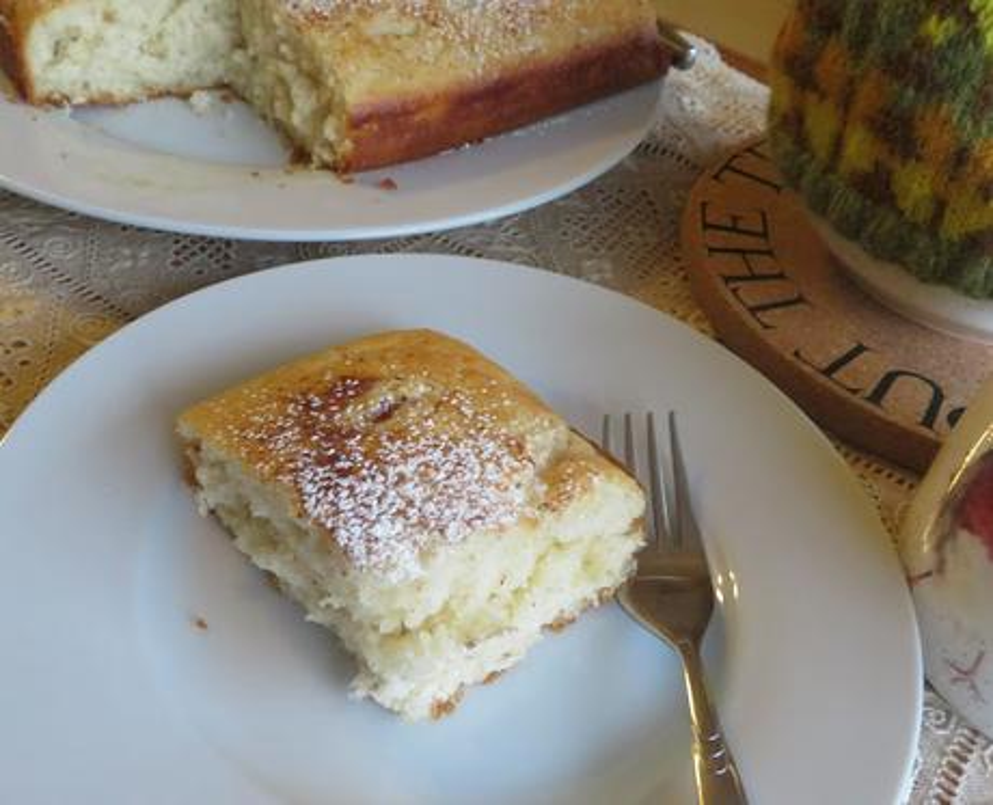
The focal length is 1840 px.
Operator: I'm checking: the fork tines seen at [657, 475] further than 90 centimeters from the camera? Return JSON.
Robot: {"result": false}
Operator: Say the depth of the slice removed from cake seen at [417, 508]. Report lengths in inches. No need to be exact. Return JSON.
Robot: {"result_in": 16}
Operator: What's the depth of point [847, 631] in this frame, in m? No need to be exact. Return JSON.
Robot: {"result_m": 0.41}
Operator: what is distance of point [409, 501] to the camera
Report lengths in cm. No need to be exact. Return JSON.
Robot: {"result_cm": 41}
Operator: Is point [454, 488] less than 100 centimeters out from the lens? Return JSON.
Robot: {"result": true}
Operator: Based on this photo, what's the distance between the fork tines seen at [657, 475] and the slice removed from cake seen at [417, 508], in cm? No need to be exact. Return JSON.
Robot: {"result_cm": 7}
